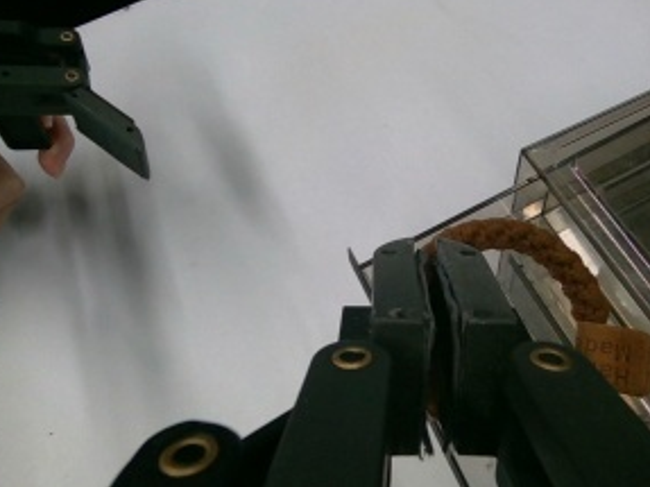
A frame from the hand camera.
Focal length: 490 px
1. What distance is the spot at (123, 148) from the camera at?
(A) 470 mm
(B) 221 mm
(B)
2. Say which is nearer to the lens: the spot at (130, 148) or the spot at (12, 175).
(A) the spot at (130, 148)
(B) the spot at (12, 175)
(A)
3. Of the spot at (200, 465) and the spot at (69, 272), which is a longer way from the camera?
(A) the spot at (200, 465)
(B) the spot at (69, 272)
(B)
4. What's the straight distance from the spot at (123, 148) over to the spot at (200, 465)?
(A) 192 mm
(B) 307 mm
(A)
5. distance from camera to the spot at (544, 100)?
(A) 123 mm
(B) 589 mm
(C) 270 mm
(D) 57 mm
(C)
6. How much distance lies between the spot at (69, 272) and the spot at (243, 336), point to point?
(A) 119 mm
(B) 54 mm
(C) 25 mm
(A)
